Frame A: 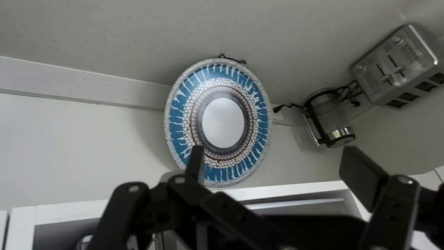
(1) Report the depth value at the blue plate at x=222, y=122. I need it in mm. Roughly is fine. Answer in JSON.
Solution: {"answer_mm": 848}
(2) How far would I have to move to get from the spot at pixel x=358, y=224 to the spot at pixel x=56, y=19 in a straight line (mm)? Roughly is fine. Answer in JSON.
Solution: {"answer_mm": 719}
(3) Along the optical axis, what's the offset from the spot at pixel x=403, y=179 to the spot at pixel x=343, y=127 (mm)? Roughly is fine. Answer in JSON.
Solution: {"answer_mm": 984}
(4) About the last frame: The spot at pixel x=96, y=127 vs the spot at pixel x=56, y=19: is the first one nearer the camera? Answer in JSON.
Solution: {"answer": false}
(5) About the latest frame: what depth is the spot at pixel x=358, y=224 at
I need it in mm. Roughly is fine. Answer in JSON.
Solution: {"answer_mm": 91}
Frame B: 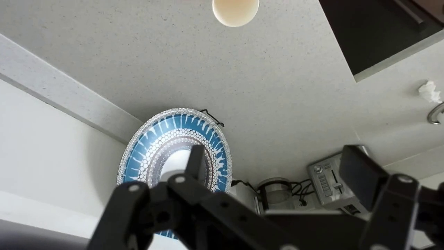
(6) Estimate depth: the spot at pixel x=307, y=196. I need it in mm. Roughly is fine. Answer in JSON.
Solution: {"answer_mm": 1314}
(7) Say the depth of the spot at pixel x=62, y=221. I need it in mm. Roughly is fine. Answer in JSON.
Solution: {"answer_mm": 205}
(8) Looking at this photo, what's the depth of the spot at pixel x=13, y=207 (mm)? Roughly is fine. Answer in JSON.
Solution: {"answer_mm": 183}
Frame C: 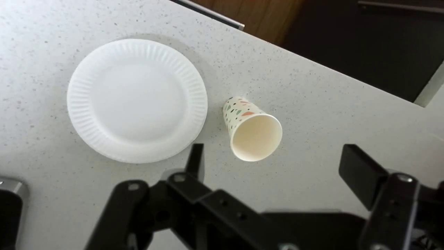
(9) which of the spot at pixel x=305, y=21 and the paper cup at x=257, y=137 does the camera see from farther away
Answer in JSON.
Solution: {"answer": "spot at pixel x=305, y=21"}
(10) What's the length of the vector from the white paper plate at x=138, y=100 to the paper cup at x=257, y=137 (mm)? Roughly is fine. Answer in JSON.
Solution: {"answer_mm": 207}
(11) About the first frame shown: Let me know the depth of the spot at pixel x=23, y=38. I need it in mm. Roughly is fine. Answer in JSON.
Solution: {"answer_mm": 610}
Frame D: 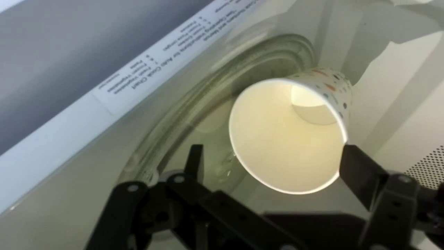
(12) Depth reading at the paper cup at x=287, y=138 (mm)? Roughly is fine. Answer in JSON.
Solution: {"answer_mm": 243}
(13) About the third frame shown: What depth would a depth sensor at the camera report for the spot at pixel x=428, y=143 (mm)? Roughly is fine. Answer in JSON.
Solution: {"answer_mm": 693}
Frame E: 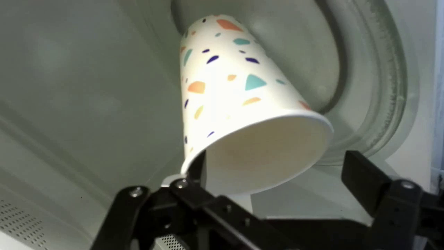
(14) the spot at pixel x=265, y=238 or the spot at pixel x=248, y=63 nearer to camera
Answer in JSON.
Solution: {"answer": "spot at pixel x=265, y=238"}
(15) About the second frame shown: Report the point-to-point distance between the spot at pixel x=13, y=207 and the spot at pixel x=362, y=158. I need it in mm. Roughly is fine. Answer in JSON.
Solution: {"answer_mm": 235}
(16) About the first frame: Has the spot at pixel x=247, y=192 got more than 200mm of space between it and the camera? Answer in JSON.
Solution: {"answer": true}
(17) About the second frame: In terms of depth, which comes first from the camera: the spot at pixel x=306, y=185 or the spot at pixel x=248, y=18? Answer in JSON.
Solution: {"answer": "spot at pixel x=248, y=18"}
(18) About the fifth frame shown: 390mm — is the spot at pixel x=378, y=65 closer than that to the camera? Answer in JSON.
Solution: {"answer": true}
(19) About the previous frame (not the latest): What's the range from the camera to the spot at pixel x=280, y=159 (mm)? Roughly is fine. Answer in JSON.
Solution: {"answer_mm": 227}
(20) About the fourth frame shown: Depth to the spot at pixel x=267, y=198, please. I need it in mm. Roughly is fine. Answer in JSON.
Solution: {"answer_mm": 413}
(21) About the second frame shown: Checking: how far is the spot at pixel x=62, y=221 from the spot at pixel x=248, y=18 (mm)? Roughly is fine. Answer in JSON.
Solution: {"answer_mm": 438}
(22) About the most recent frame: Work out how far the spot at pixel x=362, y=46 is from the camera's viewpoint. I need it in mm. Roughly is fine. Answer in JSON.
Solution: {"answer_mm": 159}
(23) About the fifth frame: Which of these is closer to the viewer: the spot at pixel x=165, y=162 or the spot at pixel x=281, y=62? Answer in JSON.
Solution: {"answer": "spot at pixel x=281, y=62"}
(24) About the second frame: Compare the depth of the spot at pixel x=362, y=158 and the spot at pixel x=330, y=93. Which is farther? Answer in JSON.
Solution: {"answer": "spot at pixel x=330, y=93"}
